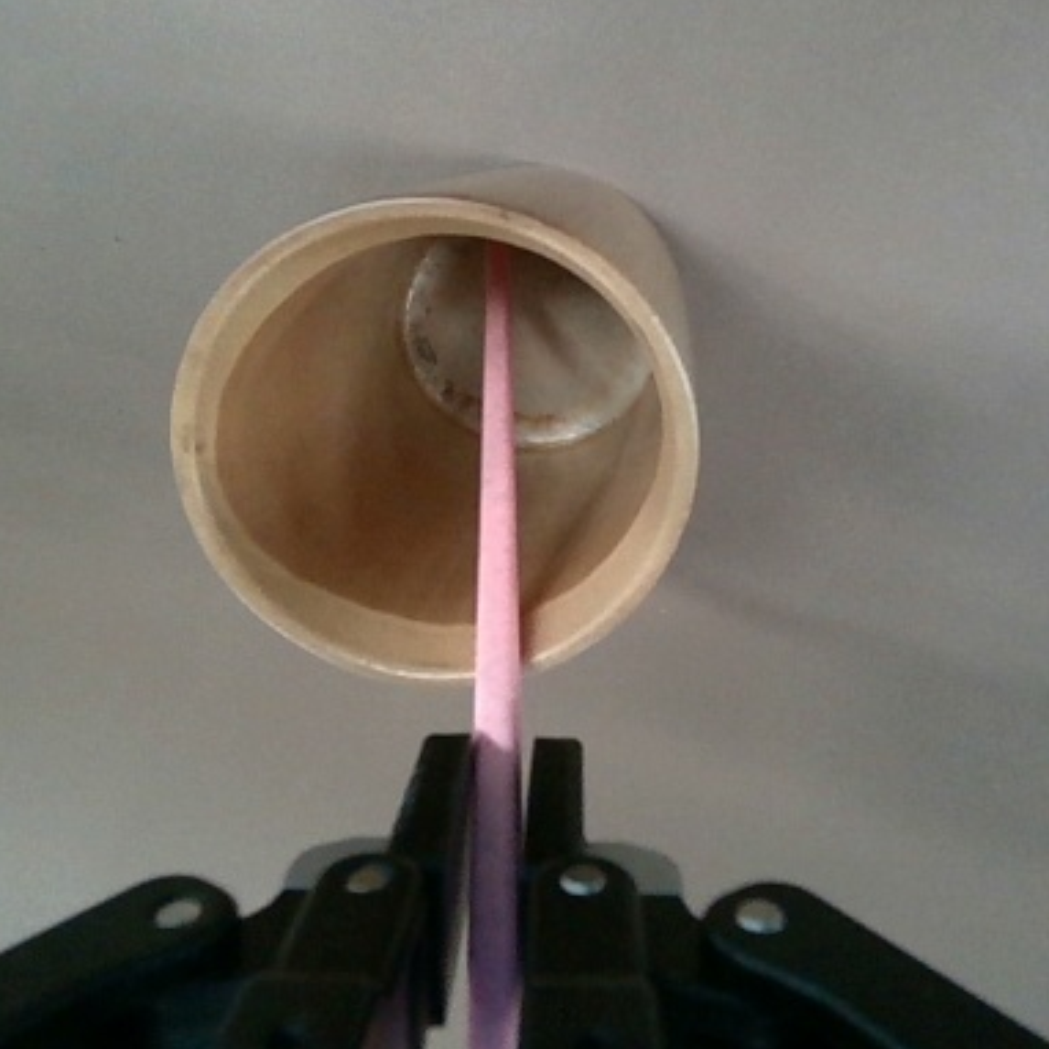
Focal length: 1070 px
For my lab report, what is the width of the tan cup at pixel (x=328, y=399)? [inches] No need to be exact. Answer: Best guess: 3 in.
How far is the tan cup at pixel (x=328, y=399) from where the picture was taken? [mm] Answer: It's 224 mm away.
